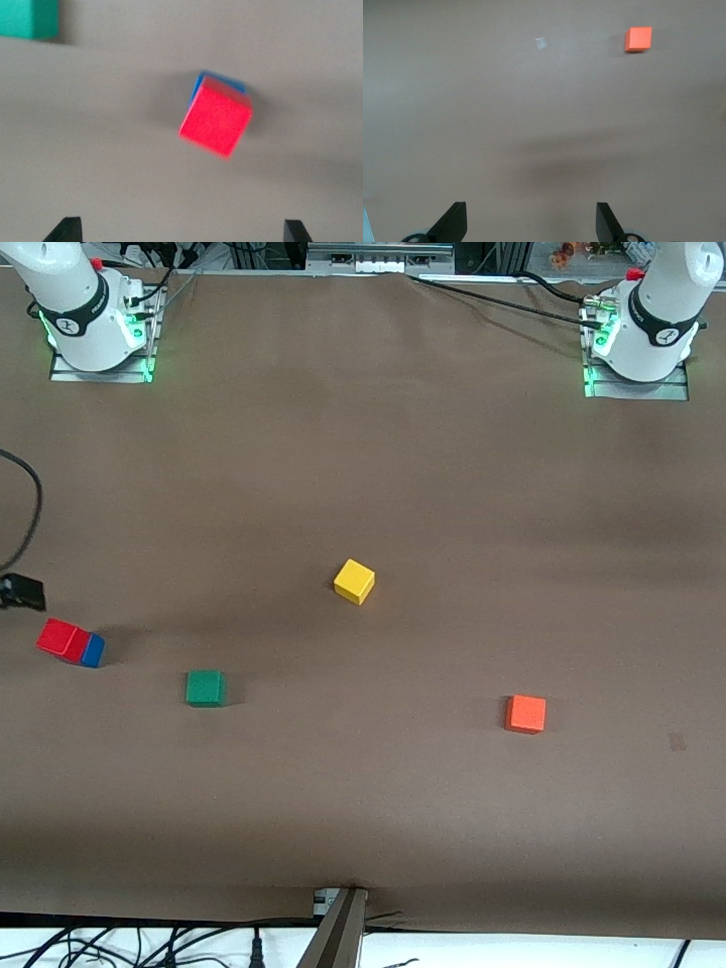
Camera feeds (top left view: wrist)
> So how far away from us is the red block located at (215, 118) in this picture? Tell me briefly.
Somewhere near 302 millimeters.
> The green cube located at (21, 11): left or right of the hand? Tell me briefly.
Left, that's it.
> Work out how much the end effector should move sideways and vertically to point at the red block located at (215, 118). Answer in a sentence.
Shift it 18 millimeters to the right and 30 millimeters up.
